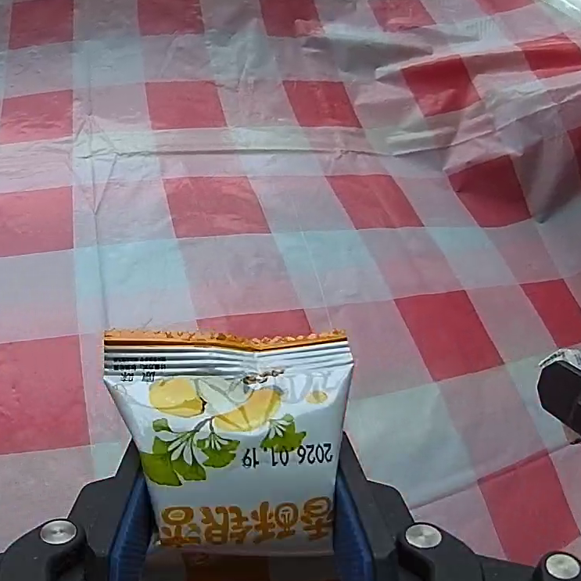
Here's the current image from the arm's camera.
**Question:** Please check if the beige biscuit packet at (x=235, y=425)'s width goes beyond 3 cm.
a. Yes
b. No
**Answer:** a.

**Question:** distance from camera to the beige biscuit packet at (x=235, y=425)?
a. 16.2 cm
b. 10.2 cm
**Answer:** b.

